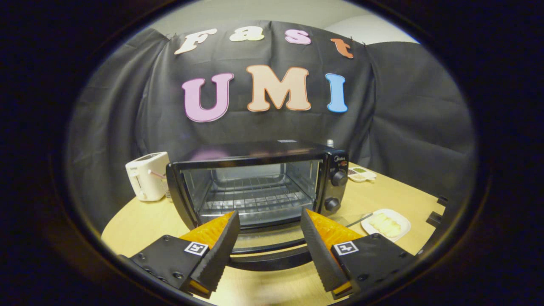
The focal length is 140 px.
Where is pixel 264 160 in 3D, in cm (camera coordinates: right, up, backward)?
(-1.5, -0.3, -20.4)

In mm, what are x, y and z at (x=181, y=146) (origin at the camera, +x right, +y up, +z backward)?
(-508, 73, -632)

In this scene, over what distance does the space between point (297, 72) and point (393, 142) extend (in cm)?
85.1

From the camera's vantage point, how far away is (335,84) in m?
0.70

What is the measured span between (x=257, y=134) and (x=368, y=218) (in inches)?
24.59

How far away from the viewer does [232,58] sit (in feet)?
1.82

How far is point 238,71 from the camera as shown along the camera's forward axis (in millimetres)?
583

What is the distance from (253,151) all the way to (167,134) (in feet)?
2.23

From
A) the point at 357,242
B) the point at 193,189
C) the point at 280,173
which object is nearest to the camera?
the point at 357,242

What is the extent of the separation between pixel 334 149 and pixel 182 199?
0.942 ft

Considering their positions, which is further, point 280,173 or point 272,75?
point 272,75

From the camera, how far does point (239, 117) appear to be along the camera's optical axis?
2.138 ft

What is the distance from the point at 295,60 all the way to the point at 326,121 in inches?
18.58

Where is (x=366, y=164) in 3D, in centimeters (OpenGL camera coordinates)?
(72.7, -5.6, -93.2)

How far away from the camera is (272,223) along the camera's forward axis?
0.25 m

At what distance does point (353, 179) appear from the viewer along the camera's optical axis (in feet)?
1.66

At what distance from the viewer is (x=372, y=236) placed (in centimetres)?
6.4

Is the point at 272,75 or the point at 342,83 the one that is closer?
the point at 272,75

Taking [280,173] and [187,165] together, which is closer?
[187,165]

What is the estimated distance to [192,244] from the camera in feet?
0.20

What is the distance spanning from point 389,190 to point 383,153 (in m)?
0.60

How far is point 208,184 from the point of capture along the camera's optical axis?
0.33 m

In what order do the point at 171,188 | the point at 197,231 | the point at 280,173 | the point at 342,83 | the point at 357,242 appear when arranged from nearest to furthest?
the point at 357,242, the point at 197,231, the point at 171,188, the point at 280,173, the point at 342,83
